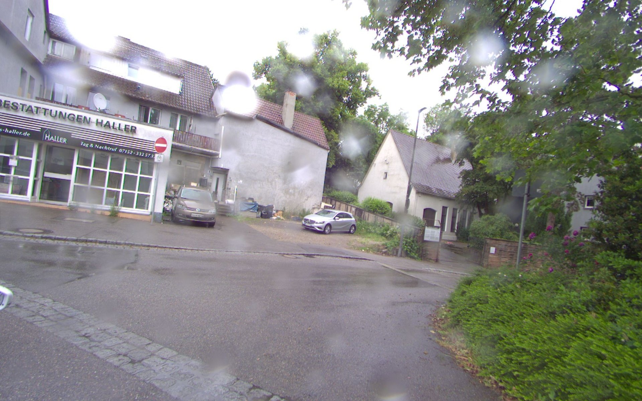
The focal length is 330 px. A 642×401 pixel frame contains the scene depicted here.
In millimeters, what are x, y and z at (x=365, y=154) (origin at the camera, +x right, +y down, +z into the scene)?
(8729, -10788, 66908)

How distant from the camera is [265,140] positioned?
85.5 ft

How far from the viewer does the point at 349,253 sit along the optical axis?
50.1 ft

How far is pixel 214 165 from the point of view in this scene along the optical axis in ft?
81.5

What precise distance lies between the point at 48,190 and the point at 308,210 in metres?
17.7

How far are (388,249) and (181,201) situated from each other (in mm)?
10895

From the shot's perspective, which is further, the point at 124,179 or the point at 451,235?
the point at 451,235

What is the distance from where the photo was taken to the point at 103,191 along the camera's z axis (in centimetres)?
1329

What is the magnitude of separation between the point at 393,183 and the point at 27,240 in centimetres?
2943

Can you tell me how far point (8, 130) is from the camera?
1142 cm

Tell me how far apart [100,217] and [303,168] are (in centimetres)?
1719

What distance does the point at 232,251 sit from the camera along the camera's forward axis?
413 inches

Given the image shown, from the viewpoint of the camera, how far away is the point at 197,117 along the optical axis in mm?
24450

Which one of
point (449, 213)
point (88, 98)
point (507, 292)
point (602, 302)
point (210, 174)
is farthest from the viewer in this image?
point (449, 213)

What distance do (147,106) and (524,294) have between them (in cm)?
2470

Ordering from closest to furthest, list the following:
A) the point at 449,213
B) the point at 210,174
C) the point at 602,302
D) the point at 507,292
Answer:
the point at 602,302 < the point at 507,292 < the point at 210,174 < the point at 449,213

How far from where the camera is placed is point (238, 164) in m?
25.2

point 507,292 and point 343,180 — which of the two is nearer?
point 507,292

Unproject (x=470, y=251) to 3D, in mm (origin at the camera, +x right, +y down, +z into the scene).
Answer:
(10331, 2808, 23043)

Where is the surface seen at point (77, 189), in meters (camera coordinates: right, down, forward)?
(-9.52, -0.72, 12.80)

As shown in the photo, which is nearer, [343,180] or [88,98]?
[88,98]

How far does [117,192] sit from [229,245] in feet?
18.8

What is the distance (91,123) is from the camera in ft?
42.1
